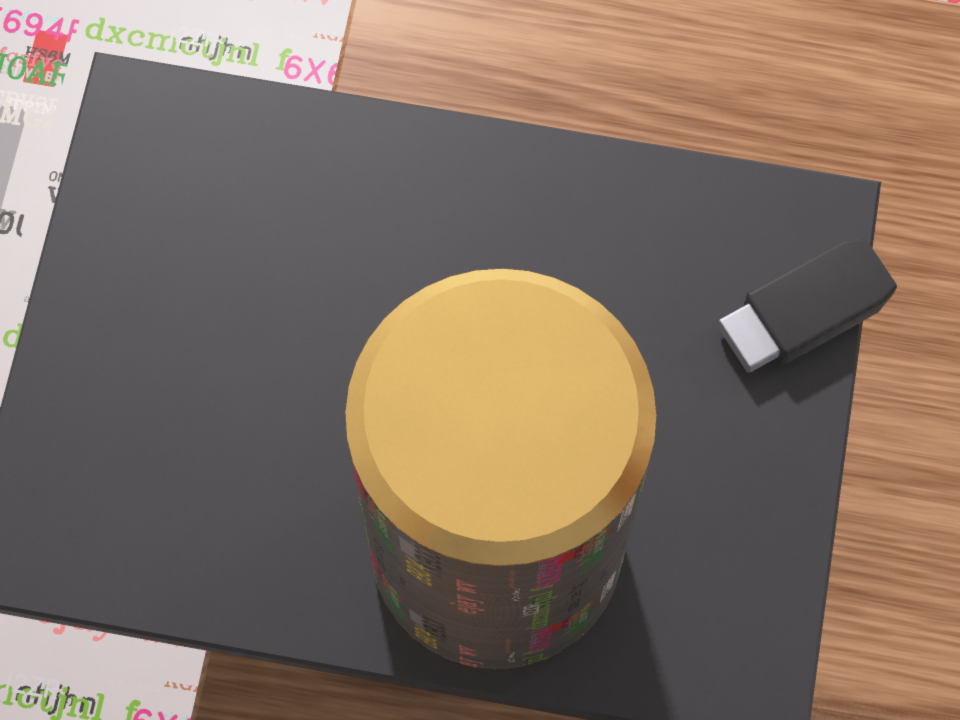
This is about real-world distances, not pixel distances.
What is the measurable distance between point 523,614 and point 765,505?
10.5 centimetres

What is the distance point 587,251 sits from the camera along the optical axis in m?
0.599

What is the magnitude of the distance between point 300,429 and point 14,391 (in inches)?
3.09

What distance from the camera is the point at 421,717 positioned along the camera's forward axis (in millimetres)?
689

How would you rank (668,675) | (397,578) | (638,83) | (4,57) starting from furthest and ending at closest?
(4,57)
(638,83)
(668,675)
(397,578)

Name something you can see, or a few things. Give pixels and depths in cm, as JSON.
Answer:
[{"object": "can", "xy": [499, 462], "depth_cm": 45.2}]

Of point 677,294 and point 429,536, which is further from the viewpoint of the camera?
point 677,294

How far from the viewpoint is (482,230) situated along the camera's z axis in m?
0.601

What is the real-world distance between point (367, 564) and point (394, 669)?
0.029m

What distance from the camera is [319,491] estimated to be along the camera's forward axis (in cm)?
57.6

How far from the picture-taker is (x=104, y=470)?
0.578 metres

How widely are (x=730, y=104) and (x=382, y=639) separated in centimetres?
27.8

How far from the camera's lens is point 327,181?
605 millimetres

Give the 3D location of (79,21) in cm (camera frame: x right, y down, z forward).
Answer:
(-28.4, -24.0, 153.3)

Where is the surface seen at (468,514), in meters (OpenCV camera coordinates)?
(-0.002, 0.032, 0.448)

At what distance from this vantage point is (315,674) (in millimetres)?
693

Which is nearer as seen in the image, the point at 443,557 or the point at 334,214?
the point at 443,557

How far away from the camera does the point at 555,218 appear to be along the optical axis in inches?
23.69
